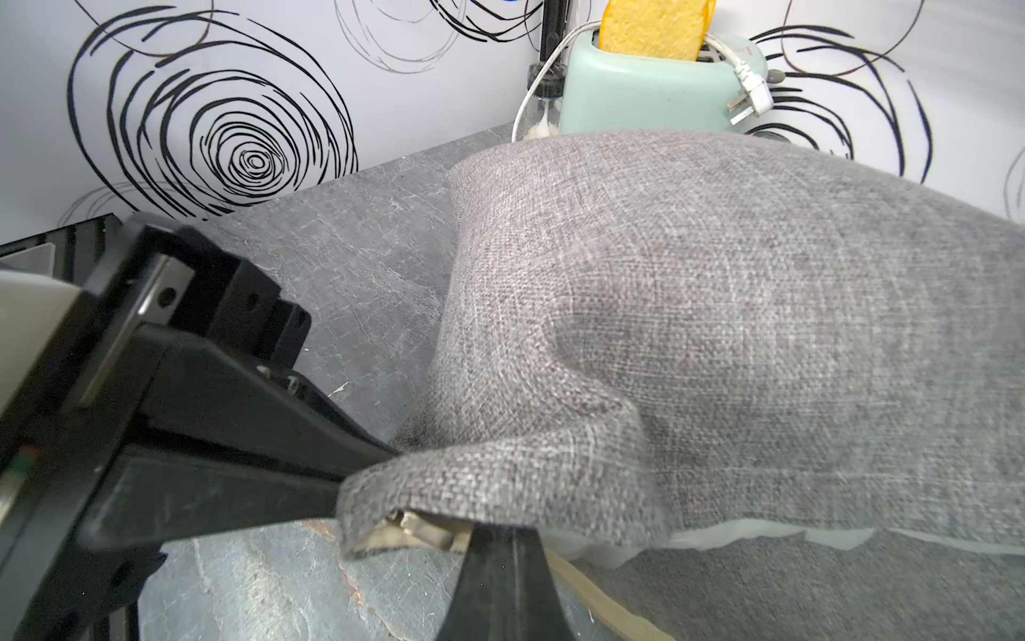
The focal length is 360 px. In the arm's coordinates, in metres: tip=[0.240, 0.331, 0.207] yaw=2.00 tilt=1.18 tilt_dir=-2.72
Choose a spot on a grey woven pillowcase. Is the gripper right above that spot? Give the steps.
Grey woven pillowcase: at (734, 321)
Going straight down, the gripper lands at: (505, 524)
Offset right in the image ≈ 0.072 m
Offset up in the image ≈ 0.051 m
Image right, in the arm's axes = (cos(yaw), sin(yaw)) = (cos(2.00), sin(2.00)) = (-0.416, 0.909)
Image up, in the arm's axes = (-sin(yaw), cos(yaw)) = (-0.909, -0.416)
Move = offset right × image right + offset up × image up = 0.072 × (-0.416, 0.909) + 0.051 × (-0.909, -0.416) = (-0.076, 0.044) m
Goal = tip + move = (0.240, 0.331) + (-0.076, 0.044) = (0.164, 0.375) m
Length of the move = √((-0.076)² + 0.044²) = 0.088 m
Lined up (within 0.02 m)? 0.088 ≥ 0.02, so no
